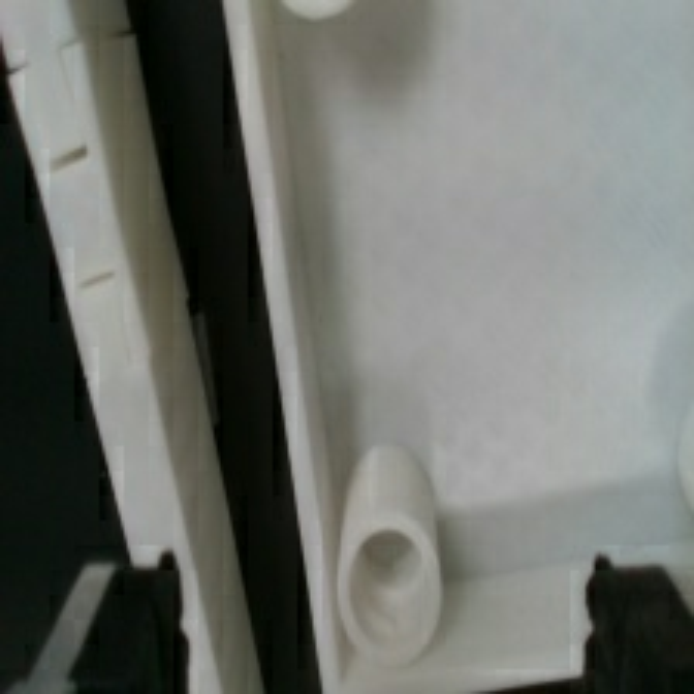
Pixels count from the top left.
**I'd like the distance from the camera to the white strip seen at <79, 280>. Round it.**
around 6 inches

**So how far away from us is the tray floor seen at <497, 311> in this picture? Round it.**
around 6 inches

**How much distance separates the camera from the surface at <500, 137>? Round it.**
around 6 inches

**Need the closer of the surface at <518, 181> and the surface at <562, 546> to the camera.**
the surface at <518, 181>

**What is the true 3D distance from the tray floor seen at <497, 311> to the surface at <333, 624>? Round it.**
around 3 inches

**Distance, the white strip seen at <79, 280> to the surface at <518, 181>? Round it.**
around 5 inches

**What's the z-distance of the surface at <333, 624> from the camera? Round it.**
around 6 inches

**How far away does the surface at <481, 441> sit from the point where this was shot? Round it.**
around 7 inches

